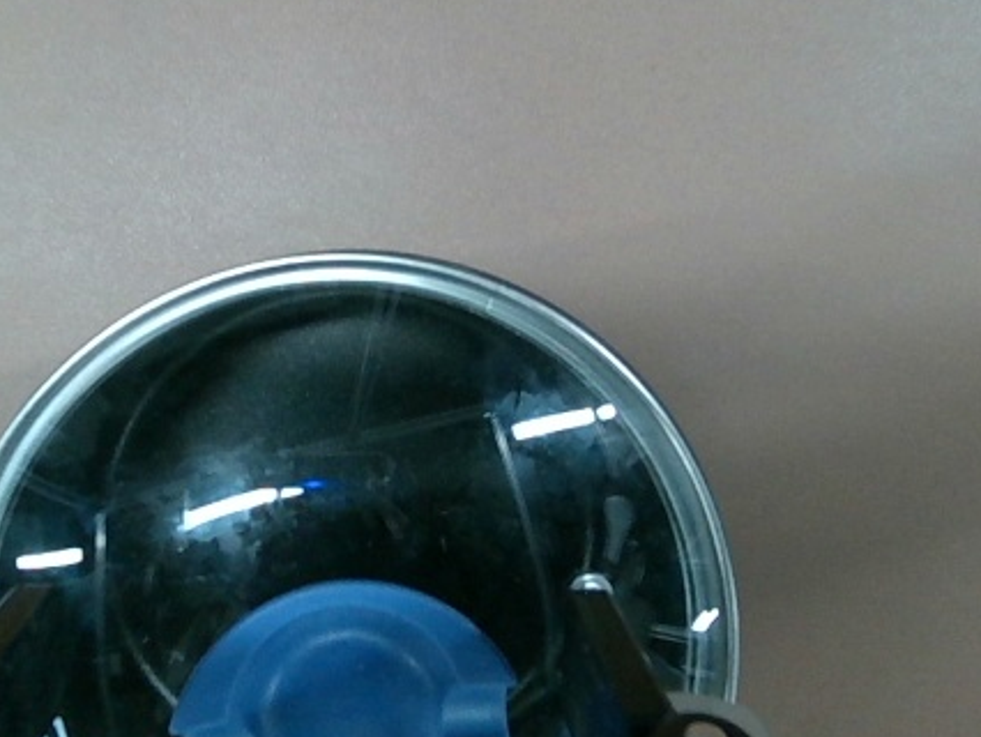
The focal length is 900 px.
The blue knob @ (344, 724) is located 29 millimetres from the end effector's fingertips.
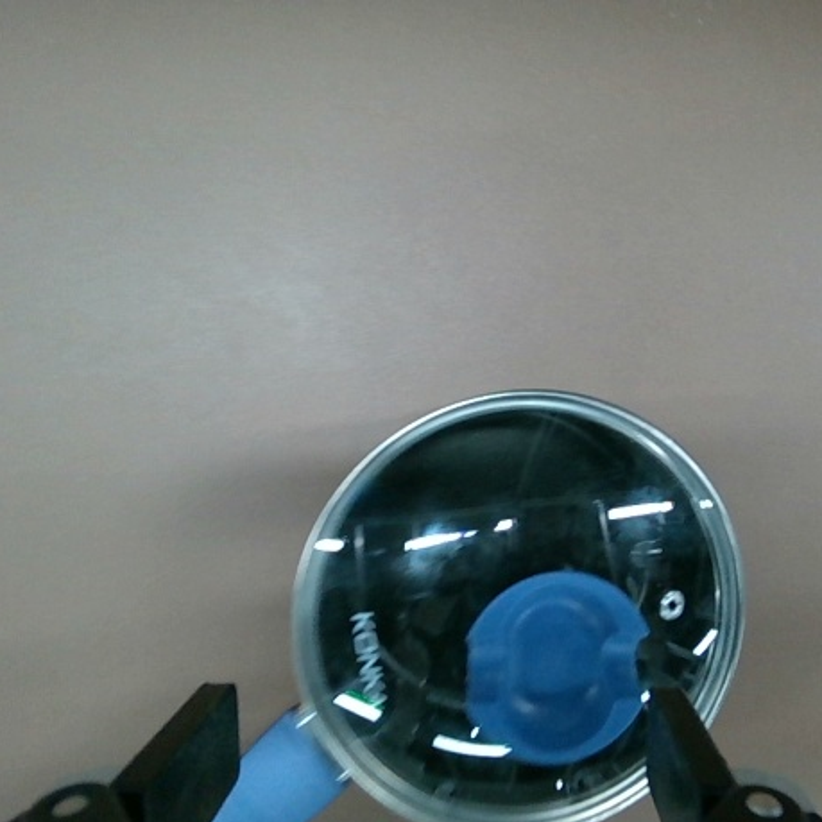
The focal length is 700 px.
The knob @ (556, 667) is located 55 millimetres from the end effector's fingertips.
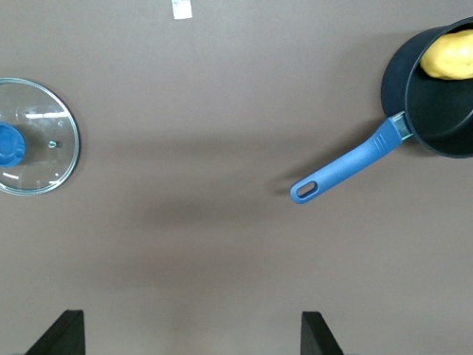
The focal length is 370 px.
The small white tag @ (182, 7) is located 433 millimetres from the end effector's fingertips.
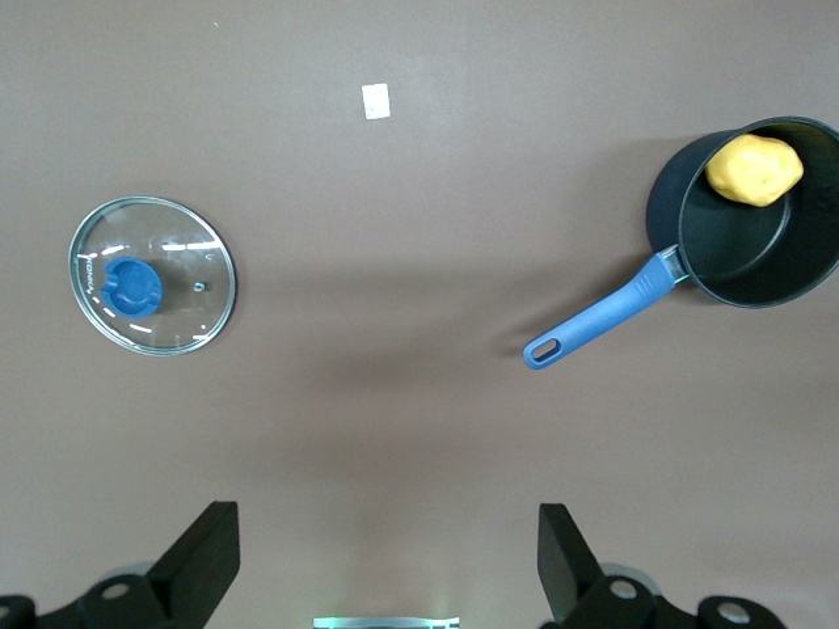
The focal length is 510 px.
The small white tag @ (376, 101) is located 433 millimetres from the end effector's fingertips.
